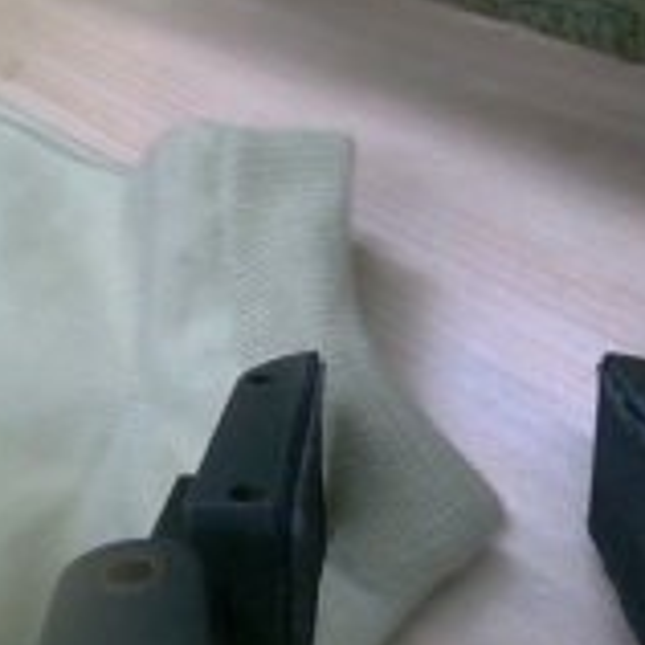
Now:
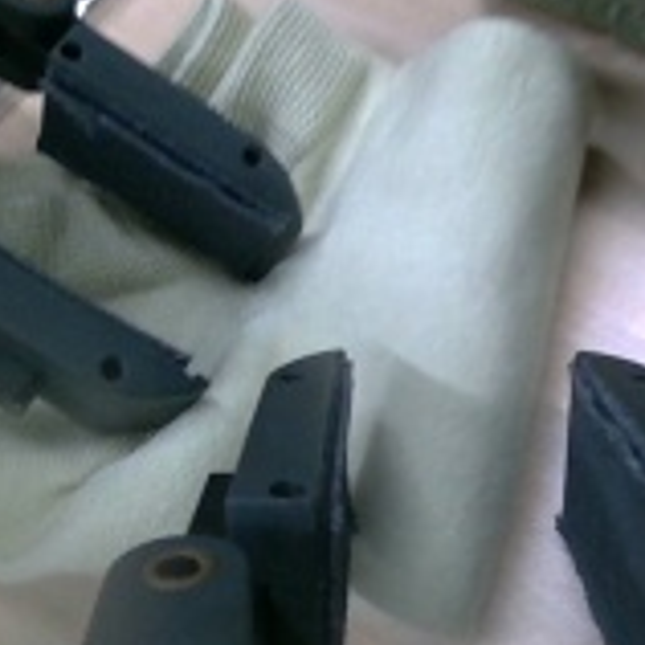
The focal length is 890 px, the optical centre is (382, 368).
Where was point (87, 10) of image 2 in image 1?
out of view
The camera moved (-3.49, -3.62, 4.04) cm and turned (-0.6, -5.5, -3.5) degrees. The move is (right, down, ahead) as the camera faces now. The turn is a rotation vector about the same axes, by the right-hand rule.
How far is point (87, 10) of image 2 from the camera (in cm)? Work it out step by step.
Match in image 1: out of view, so can't triangulate
Depth ≈ 19.8 cm
